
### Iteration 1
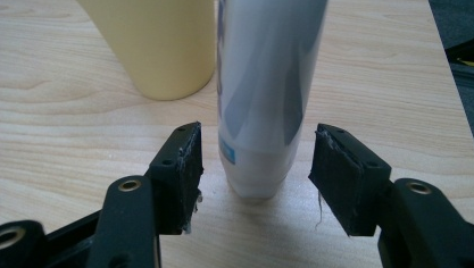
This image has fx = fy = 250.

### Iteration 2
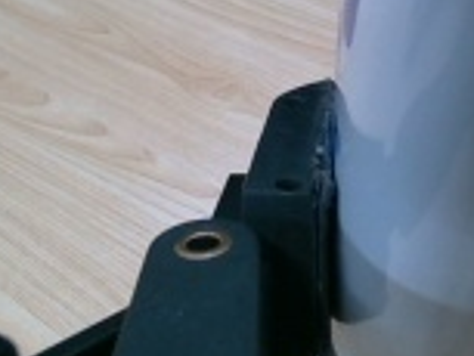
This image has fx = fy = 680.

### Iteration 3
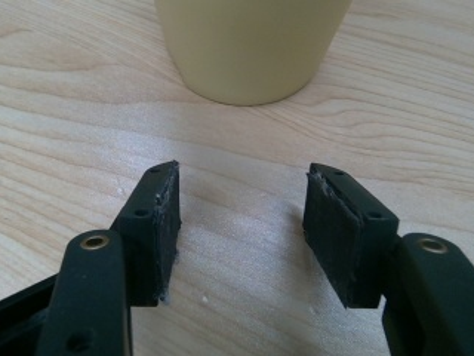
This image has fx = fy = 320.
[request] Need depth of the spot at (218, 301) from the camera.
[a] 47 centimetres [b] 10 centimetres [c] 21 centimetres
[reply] b
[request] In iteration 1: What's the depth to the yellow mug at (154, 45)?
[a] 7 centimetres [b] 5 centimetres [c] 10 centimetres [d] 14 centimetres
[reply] d
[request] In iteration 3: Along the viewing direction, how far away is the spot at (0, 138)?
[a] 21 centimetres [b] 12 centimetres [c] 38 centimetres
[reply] b
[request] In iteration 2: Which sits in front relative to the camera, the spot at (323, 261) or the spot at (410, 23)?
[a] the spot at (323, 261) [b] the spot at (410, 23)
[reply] b
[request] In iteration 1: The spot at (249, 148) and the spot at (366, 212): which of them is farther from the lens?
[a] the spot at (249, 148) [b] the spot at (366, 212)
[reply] a
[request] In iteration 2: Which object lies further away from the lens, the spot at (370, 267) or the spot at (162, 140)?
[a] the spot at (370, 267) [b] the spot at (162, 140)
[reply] b
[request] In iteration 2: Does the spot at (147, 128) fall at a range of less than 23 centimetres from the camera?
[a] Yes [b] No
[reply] b
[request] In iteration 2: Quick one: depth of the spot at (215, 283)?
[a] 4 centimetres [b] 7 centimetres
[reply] b
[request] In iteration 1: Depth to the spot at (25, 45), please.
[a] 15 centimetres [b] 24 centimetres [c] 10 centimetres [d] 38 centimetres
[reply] b
